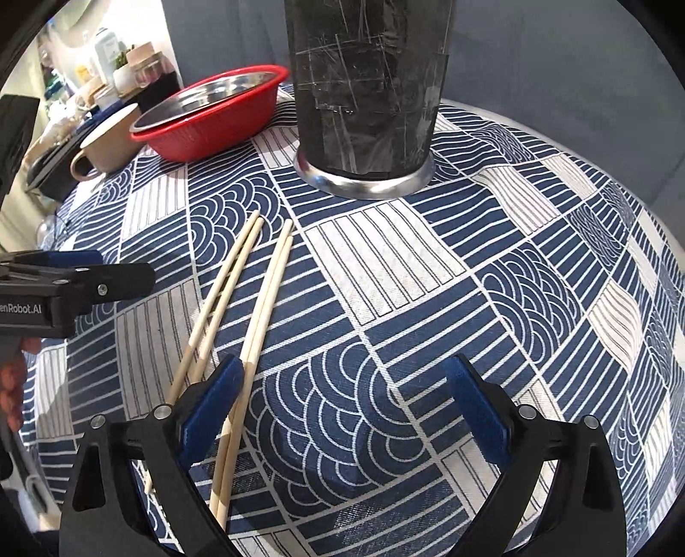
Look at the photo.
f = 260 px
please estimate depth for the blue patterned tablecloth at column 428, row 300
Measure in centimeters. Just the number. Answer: 13.6
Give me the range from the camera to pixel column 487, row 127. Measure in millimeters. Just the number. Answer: 248
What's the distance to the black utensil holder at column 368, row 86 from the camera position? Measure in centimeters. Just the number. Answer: 10.9
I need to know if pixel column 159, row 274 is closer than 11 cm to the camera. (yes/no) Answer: no
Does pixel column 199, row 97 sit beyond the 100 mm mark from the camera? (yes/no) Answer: yes
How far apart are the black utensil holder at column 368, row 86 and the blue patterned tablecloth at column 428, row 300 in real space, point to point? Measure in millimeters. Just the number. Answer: 121
